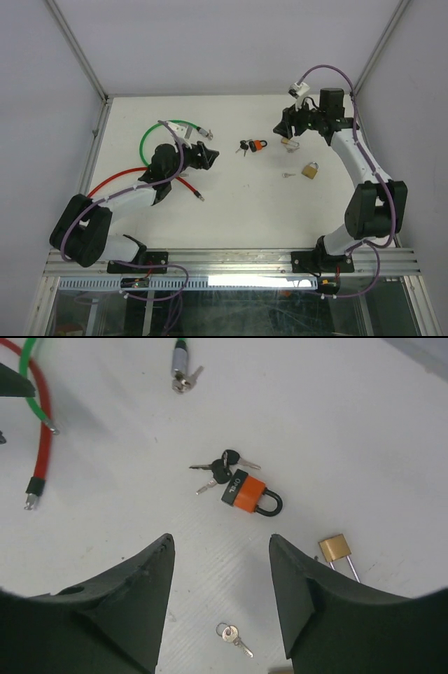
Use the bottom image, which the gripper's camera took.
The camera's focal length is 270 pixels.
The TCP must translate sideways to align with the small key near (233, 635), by 0.011m to the right.
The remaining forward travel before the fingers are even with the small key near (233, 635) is 0.007m.
